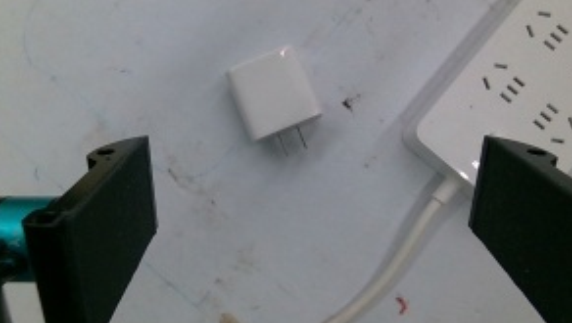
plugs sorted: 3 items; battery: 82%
Question: How far do you reckon pixel 106,46 is from the strip at 555,51 in cm?
Answer: 28.8 cm

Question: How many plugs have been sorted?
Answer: 3 items have been sorted.

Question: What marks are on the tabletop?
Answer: The pale tabletop has scattered dark smudges and scuffs.

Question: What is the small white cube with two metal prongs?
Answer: A plug-in charger.

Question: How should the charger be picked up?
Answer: By its body, not the prongs.

Question: Can you tell how far the strip at 555,51 is from the camera in cm?
Answer: 25.7 cm

